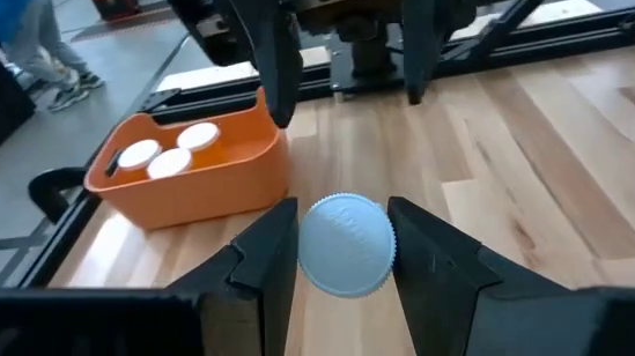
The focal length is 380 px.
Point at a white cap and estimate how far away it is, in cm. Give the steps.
Location: (346, 235)
Endpoints: (346, 194), (346, 296)
Apparent size = 296 - 194 = 102 px
True size ≈ 2.5 cm
Distance = focal length × true size / apparent size = 380 × 2.5 / 102 = 9.3 cm
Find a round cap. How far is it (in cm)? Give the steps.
Location: (145, 149)
Endpoints: (118, 163), (160, 146)
Apparent size = √((160 - 118)² + (163 - 146)²) = 45 px
True size ≈ 4.7 cm
Distance = focal length × true size / apparent size = 380 × 4.7 / 45 = 39.7 cm
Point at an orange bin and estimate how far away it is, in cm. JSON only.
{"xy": [240, 186], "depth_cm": 36.2}
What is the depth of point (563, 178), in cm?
34.0
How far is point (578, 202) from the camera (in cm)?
31.8
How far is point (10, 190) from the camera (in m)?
2.130
